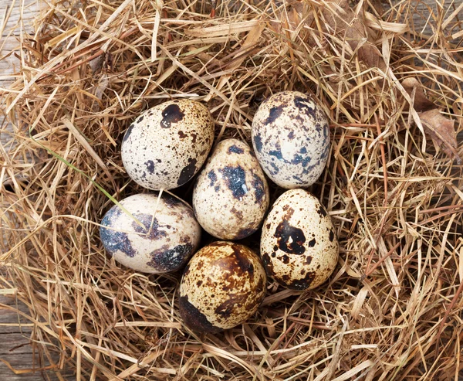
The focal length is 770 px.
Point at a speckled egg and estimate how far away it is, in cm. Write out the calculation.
Location: (150, 233)
Edges: (99, 231), (200, 235)
Span in the image = √((200 − 99)² + (235 − 231)²) = 101 px
Actual span ≈ 3.3 cm
Distance from the camera = focal length × actual span ÷ span in the image = 770 × 3.3 ÷ 101 = 25.2 cm
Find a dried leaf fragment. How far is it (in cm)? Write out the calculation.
Location: (433, 120)
Edges: (407, 79), (461, 163)
Span in the image = √((461 − 407)² + (163 − 79)²) = 100 px
Actual span ≈ 3.2 cm
Distance from the camera = focal length × actual span ÷ span in the image = 770 × 3.2 ÷ 100 = 24.6 cm
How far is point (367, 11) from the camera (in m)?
0.257
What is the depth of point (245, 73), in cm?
26.6
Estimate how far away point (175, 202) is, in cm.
26.6
